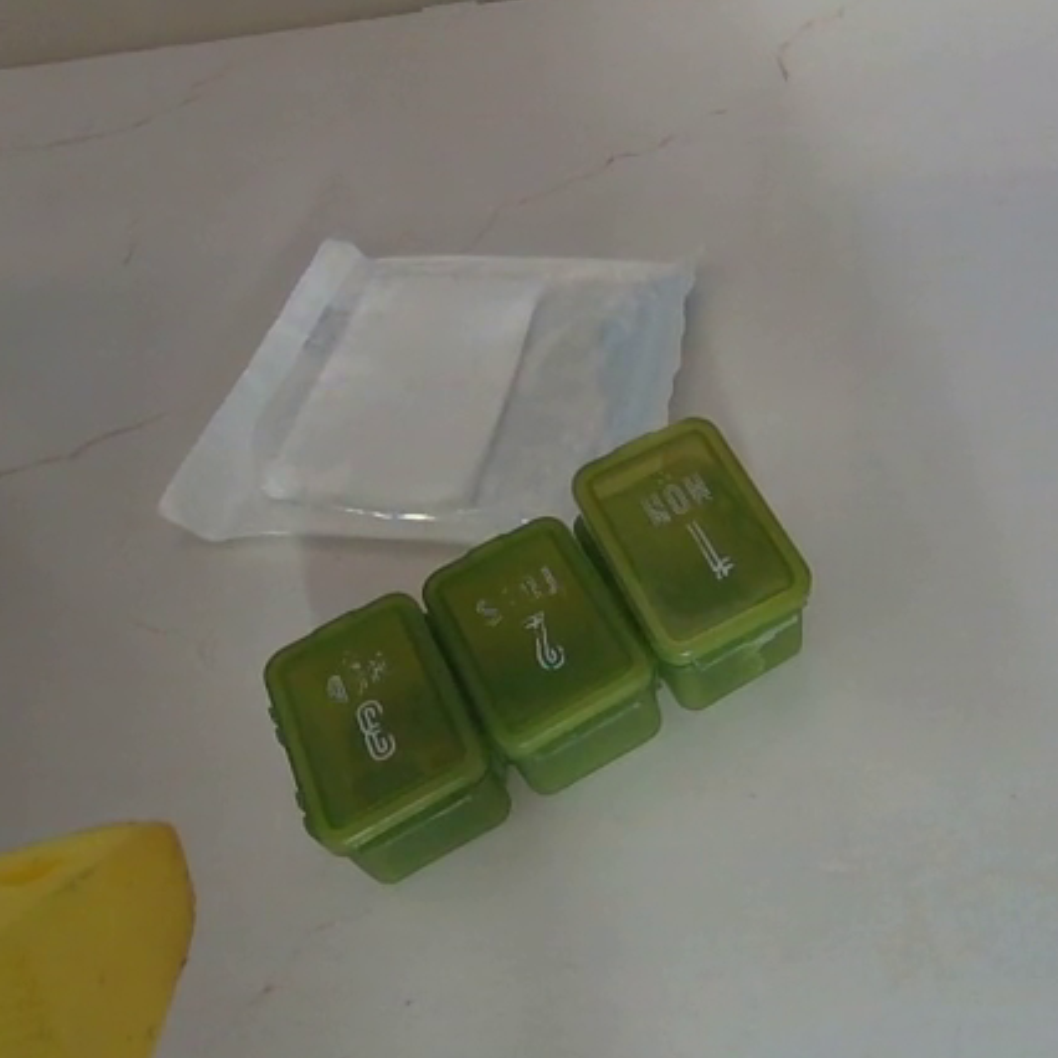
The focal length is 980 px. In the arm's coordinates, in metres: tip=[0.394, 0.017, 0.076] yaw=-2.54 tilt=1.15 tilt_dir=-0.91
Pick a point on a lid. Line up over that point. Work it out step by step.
Lid: pixel (689, 540)
Going straight down, the gripper lands at: (728, 1028)
Gap right in the image: about -0.002 m
Gap up in the image: about 0.070 m
Image right, in the arm's axes = (cos(yaw), sin(yaw)) = (cos(-2.54), sin(-2.54)) = (-0.824, -0.566)
Image up, in the arm's axes = (-sin(yaw), cos(yaw)) = (0.566, -0.824)
Move = gap right * image right + gap up * image up = -0.002 * (-0.824, -0.566) + 0.070 * (0.566, -0.824) = (0.041, -0.057) m
Goal = tip + move = (0.394, 0.017) + (0.041, -0.057) = (0.435, -0.040) m
Distance to move = sqrt(0.041^2 + (-0.057)^2) = 0.070 m
Lined up already (within 0.02 m)? 0.070 >= 0.02, so no
